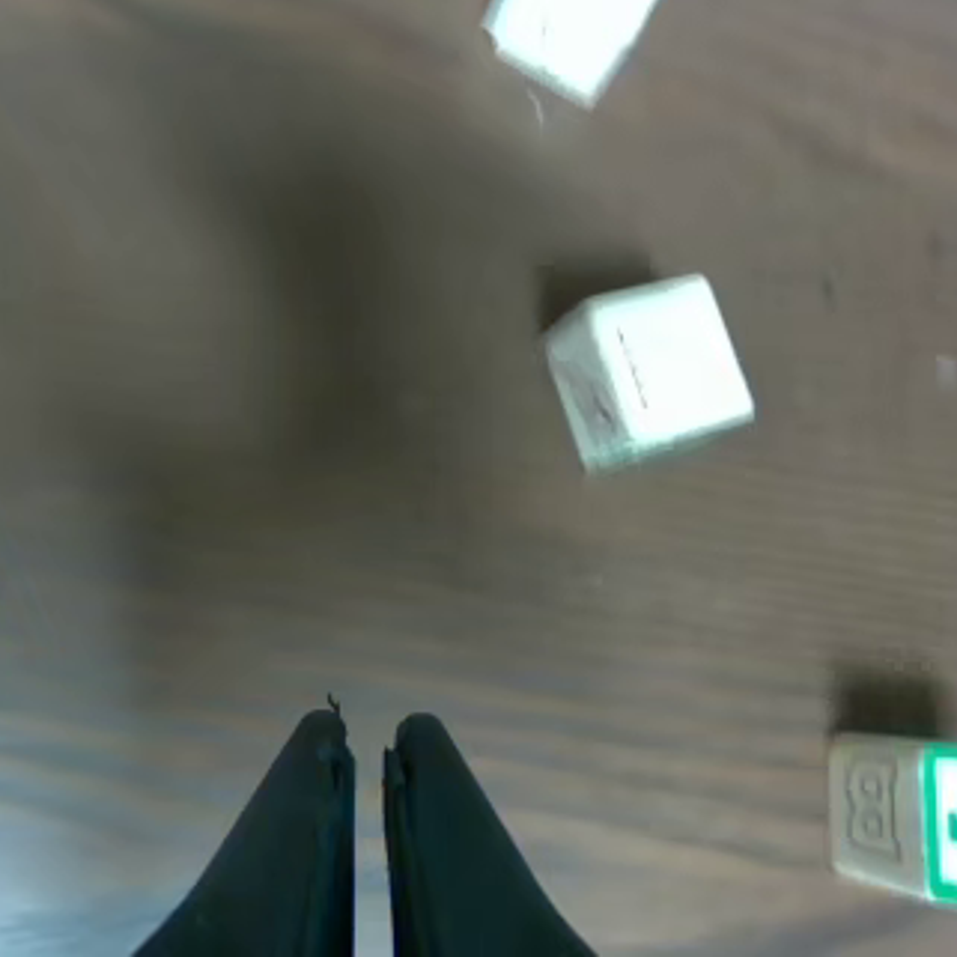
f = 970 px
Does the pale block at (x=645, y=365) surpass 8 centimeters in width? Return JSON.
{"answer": false}
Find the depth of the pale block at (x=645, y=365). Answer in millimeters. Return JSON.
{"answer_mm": 200}
